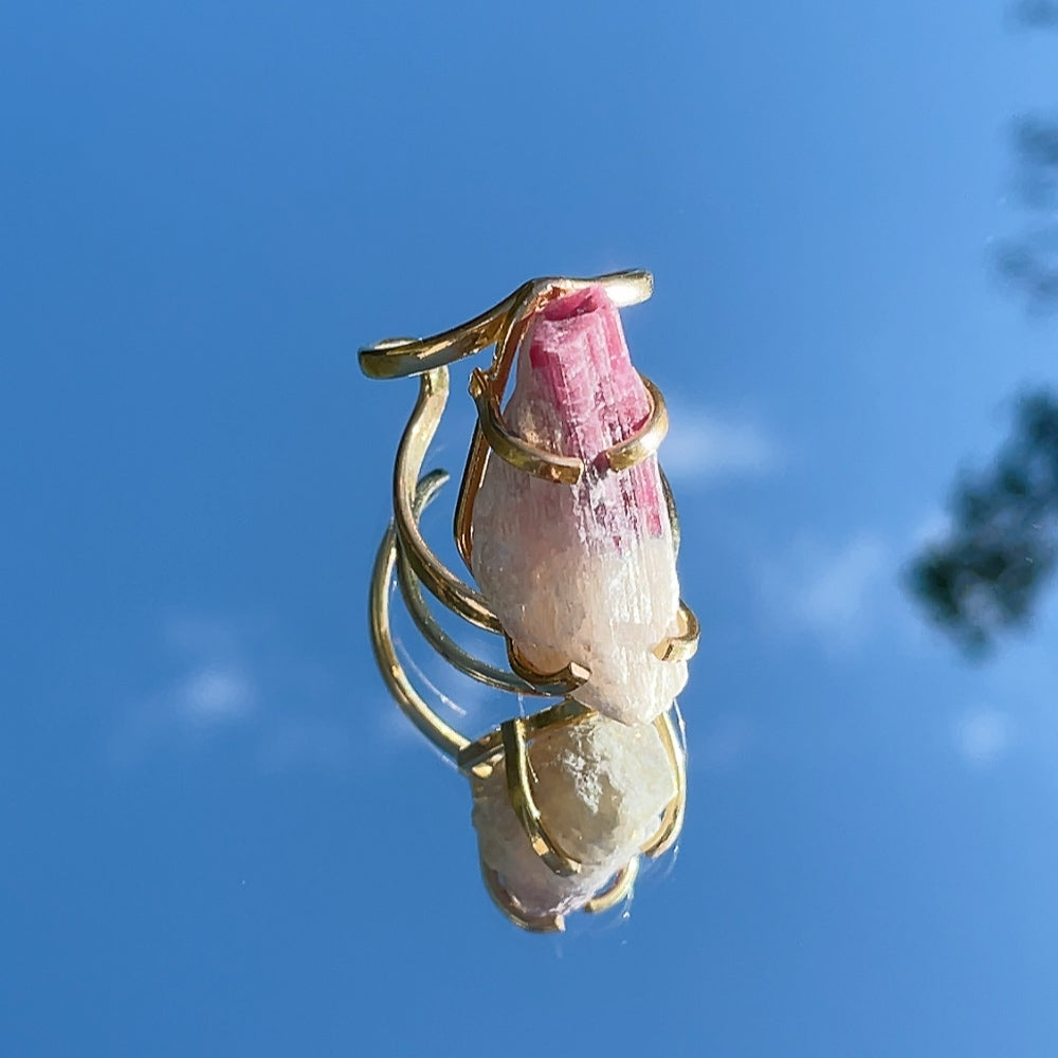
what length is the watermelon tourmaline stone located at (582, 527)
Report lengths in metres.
0.027
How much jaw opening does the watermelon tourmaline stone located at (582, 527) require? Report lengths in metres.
0.012
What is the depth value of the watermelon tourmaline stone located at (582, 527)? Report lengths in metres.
0.123
